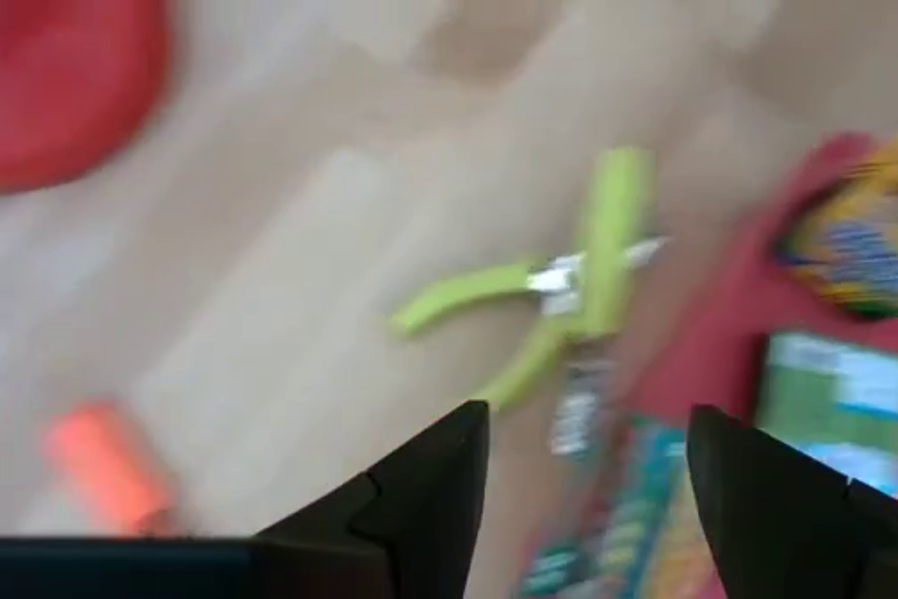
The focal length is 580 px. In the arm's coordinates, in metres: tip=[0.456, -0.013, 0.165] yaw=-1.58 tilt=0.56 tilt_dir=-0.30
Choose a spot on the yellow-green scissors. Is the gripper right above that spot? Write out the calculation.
Yellow-green scissors: pixel (581, 284)
Going straight down, the gripper lands at: (493, 432)
Gap right in the picture ≈ 0.031 m
Gap up in the picture ≈ 0.060 m
Picture right, in the arm's axes = (cos(yaw), sin(yaw)) = (cos(-1.58), sin(-1.58)) = (-0.009, -1.000)
Picture up, in the arm's axes = (-sin(yaw), cos(yaw)) = (1.000, -0.009)
Move = gap right × picture right + gap up × picture up = 0.031 × (-0.009, -1.000) + 0.060 × (1.000, -0.009) = (0.060, -0.032) m
Target = tip + move = (0.456, -0.013) + (0.060, -0.032) = (0.516, -0.045) m
Distance to move = √(0.060² + (-0.032)²) = 0.068 m
Lined up (within 0.02 m)? 0.068 ≥ 0.02, so no
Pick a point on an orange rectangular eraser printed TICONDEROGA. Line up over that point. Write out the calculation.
Orange rectangular eraser printed TICONDEROGA: pixel (97, 451)
Going straight down, the gripper lands at: (493, 432)
Gap right in the picture ≈ -0.165 m
Gap up in the picture ≈ -0.009 m
Picture right, in the arm's axes = (cos(yaw), sin(yaw)) = (cos(-1.58), sin(-1.58)) = (-0.009, -1.000)
Picture up, in the arm's axes = (-sin(yaw), cos(yaw)) = (1.000, -0.009)
Move = gap right × picture right + gap up × picture up = -0.165 × (-0.009, -1.000) + (-0.009) × (1.000, -0.009) = (-0.008, 0.165) m
Target = tip + move = (0.456, -0.013) + (-0.008, 0.165) = (0.448, 0.152) m
Distance to move = √((-0.008)² + 0.165²) = 0.165 m
Lined up already (within 0.02 m)? 0.165 ≥ 0.02, so no
